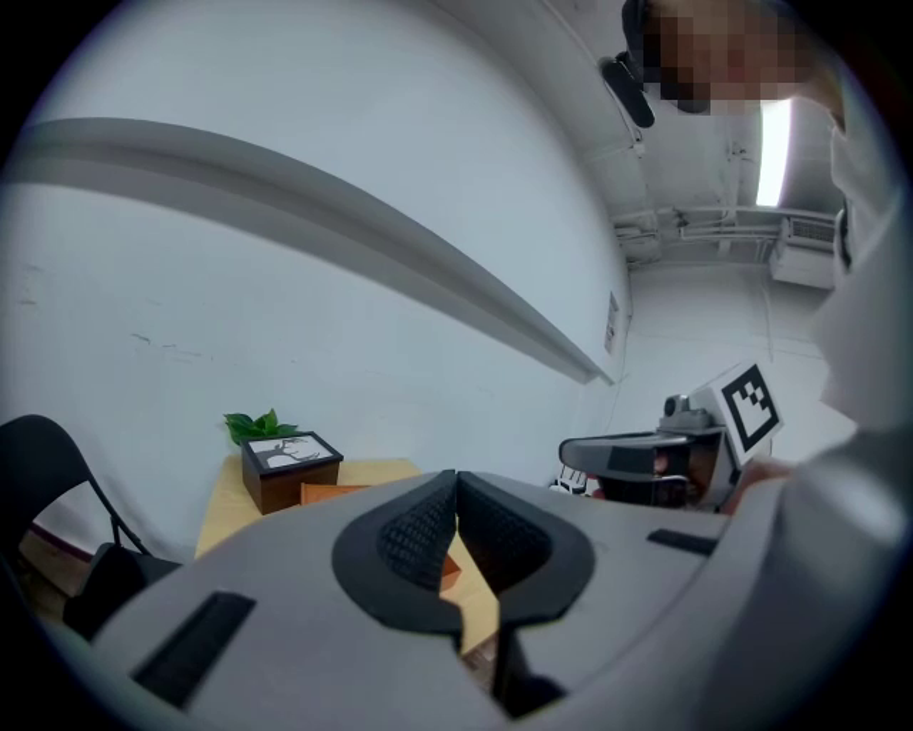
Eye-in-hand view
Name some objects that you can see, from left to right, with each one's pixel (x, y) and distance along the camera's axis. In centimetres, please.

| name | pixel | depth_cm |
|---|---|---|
| orange object | [311, 493] | 35.6 |
| brown wooden box | [311, 493] | 35.6 |

